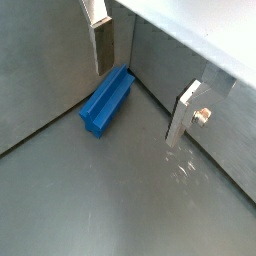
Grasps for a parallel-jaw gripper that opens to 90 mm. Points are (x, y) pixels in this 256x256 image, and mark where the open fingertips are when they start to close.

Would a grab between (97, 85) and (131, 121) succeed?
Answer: Yes

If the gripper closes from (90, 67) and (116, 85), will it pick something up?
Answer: No

